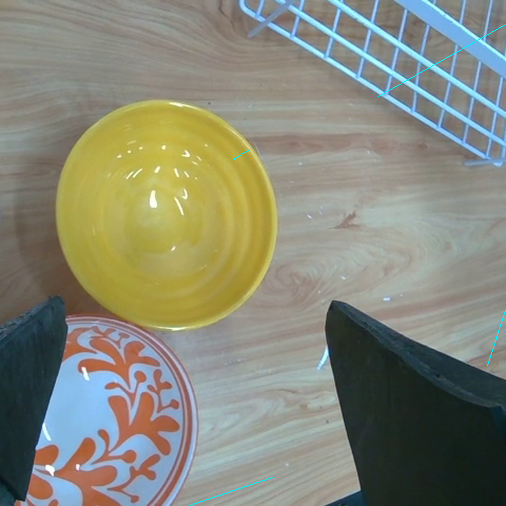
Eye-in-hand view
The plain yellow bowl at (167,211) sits 14 cm from the gripper's fingertips.
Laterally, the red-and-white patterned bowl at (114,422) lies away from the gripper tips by 5 cm left.
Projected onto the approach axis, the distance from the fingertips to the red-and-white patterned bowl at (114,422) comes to 1 cm.
